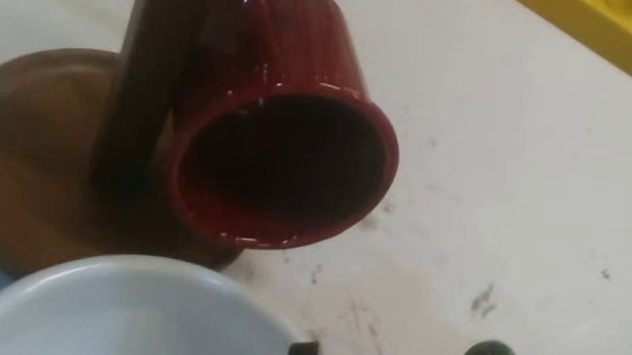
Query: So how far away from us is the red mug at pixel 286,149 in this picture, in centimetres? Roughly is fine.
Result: It's roughly 39 cm from the lens.
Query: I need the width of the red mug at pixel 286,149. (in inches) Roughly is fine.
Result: I'd estimate 4 in.
